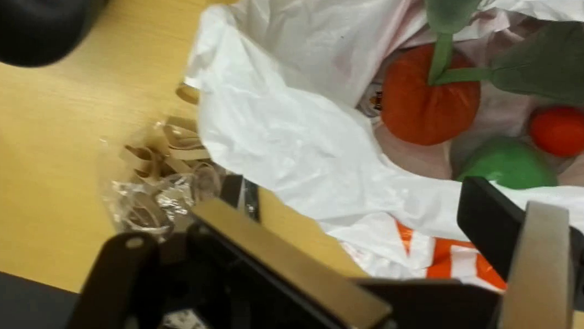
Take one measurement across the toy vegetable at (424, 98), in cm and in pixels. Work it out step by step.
Physical span ≈ 8.3 cm
Opposite edges: (387, 67), (463, 131)
Span in the image = √((463 − 387)² + (131 − 67)²) = 99 px
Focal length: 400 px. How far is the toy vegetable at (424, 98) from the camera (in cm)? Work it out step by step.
Depth = focal length × physical span / span in the image = 400 × 8.3 / 99 = 33.5 cm
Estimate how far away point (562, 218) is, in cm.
11.6
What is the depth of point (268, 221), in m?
0.500
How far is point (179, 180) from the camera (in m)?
0.431
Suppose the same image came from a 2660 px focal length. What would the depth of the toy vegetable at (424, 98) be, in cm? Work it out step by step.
Depth = focal length × physical span / span in the image = 2660 × 8.3 / 99 = 223.0 cm
